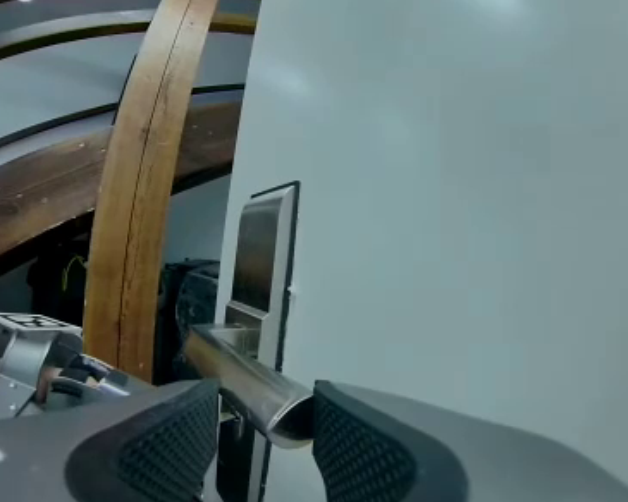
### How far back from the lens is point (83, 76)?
Maybe 1.308 meters.

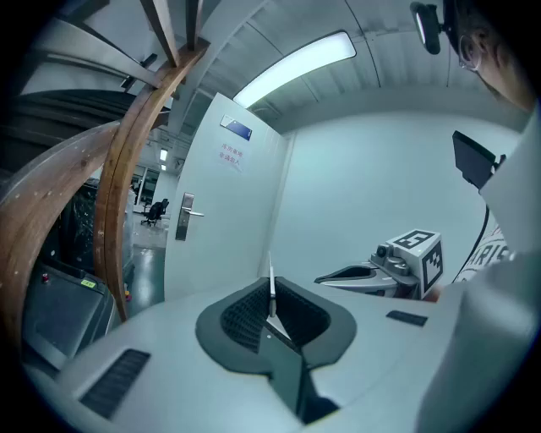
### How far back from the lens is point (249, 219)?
Maybe 1.180 meters.

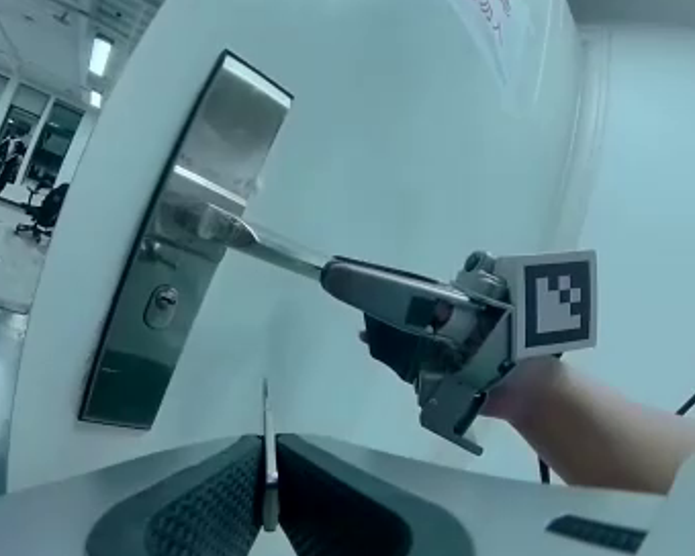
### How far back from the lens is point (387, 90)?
Maybe 0.311 meters.

